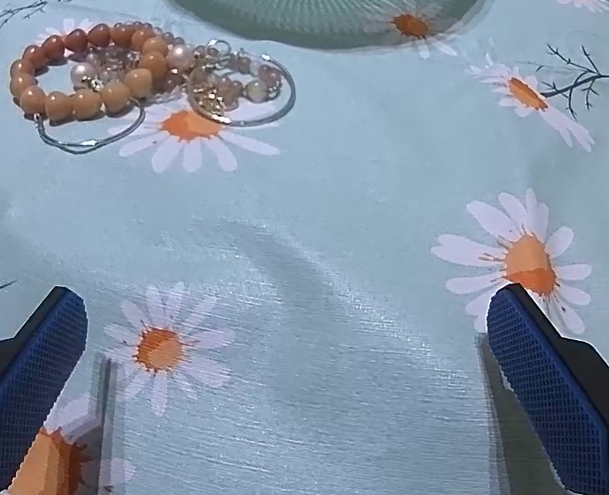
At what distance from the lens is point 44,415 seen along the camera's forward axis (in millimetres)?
88

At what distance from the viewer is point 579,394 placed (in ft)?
0.251

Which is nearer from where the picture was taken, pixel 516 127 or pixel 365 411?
pixel 365 411

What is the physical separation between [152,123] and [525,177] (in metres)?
0.143

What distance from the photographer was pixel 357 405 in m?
0.124

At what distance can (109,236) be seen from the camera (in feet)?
0.487

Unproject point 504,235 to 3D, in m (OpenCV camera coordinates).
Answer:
(0.065, -0.002, 0.154)

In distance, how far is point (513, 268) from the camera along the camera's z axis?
0.145 meters

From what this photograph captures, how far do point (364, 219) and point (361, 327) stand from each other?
3.8 centimetres

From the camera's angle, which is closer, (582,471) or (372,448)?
(582,471)

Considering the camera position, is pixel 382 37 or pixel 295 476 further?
pixel 382 37

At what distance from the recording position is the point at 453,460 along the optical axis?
11.6cm

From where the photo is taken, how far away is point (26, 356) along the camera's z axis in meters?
0.083

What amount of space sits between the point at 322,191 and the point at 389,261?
0.034 meters

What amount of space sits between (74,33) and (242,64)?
8.5 cm

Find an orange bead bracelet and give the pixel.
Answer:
(84, 83)

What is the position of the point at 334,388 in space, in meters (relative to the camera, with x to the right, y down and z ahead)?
(0.008, 0.037, 0.127)

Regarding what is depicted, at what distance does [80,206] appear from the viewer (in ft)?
0.507
